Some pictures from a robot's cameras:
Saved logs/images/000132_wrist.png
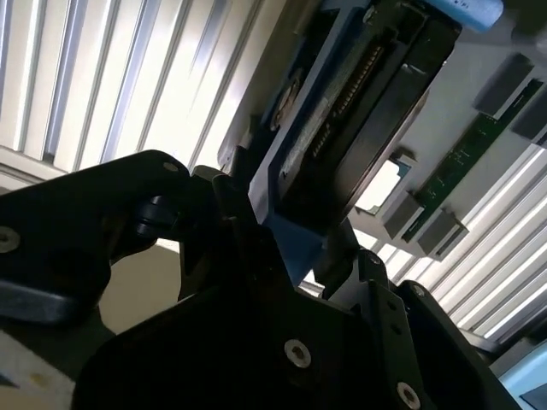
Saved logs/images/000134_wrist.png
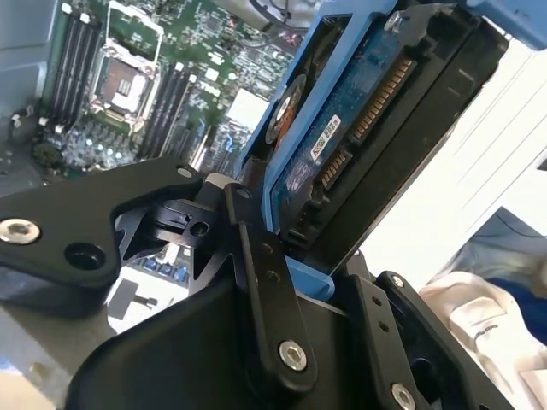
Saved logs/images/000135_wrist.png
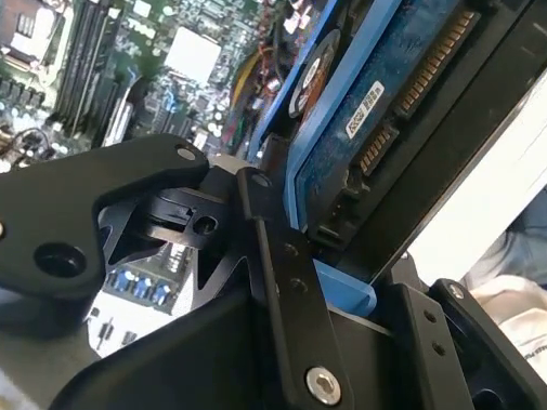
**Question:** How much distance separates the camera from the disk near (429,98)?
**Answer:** ~8.8 cm.

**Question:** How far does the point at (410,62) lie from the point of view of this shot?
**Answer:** ~9.1 cm.

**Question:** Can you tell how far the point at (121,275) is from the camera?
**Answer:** ~43.9 cm.

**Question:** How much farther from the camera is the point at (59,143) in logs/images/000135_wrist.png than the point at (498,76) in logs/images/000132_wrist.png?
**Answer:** 26.4 cm.

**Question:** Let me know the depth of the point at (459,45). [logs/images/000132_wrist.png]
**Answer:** ~21.8 cm.

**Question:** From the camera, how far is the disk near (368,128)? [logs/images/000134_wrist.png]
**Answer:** ~9.1 cm.

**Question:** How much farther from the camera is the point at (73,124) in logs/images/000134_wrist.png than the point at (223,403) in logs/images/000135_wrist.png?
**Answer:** 39.7 cm.

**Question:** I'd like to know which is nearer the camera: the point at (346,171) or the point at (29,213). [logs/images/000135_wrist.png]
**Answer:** The point at (29,213).

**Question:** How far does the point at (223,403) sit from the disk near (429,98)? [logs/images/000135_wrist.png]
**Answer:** ~7.0 cm.

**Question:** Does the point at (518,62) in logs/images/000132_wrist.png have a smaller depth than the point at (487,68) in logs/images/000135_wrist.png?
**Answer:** Nope.

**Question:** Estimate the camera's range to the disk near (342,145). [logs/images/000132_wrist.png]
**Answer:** ~9.7 cm.

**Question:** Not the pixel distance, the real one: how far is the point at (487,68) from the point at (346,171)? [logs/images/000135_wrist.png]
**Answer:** ~3.6 cm.

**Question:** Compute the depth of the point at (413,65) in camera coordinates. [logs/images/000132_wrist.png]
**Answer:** ~8.6 cm.

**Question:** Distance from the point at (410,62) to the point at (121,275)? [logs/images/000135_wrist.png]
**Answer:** ~40.5 cm.

